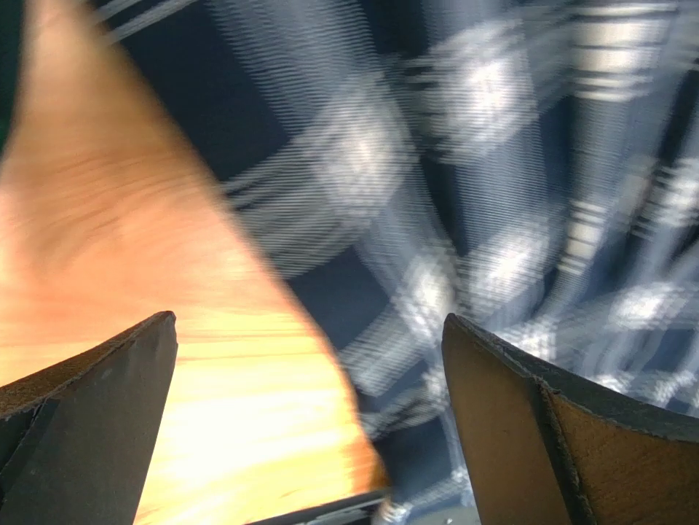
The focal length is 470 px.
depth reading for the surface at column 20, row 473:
6.5 centimeters
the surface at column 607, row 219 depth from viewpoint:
23.0 centimeters
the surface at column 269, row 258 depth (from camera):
19.1 centimeters
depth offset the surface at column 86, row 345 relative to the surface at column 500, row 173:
-2.8 centimeters
